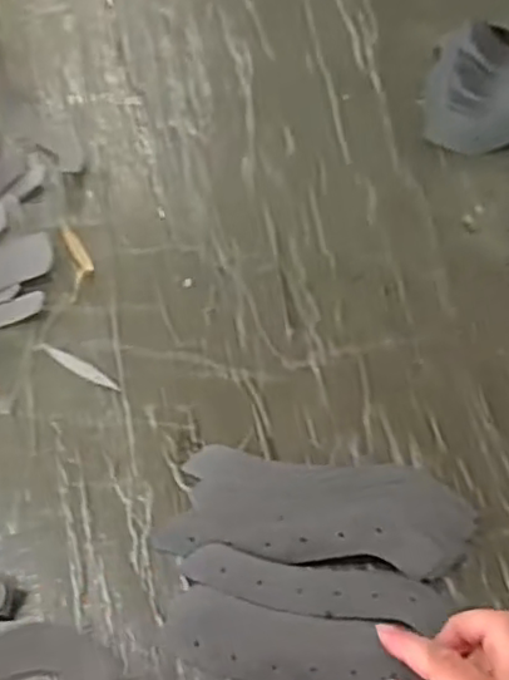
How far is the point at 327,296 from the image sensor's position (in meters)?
0.563

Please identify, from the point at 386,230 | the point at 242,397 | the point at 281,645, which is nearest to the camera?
the point at 281,645

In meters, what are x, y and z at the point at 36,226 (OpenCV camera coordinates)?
(-0.168, -0.083, 0.572)

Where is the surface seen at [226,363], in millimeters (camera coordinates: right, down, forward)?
(-22, 19, 522)

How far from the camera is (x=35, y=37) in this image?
2.275 feet

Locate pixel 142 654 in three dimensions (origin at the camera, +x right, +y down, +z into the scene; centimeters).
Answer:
(-6.5, 18.5, 40.3)

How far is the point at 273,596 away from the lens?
0.425 metres

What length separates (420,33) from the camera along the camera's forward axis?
2.352ft

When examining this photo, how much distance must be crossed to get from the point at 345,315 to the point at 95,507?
22.7 centimetres

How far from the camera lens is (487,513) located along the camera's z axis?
477mm

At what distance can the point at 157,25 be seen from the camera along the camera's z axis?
70.3 cm

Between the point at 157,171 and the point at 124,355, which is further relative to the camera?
the point at 157,171

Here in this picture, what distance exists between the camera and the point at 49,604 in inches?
16.29

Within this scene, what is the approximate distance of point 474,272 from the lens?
1.926ft

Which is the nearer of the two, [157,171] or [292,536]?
[292,536]

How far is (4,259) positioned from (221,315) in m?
0.163

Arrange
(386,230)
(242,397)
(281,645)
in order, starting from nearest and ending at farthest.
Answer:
(281,645) < (242,397) < (386,230)

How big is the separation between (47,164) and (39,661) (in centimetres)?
40.2

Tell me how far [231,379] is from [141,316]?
8.3 cm

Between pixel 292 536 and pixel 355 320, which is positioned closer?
pixel 292 536

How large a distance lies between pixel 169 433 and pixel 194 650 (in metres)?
0.146

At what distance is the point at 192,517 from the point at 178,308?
164mm

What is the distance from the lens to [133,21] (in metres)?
0.703
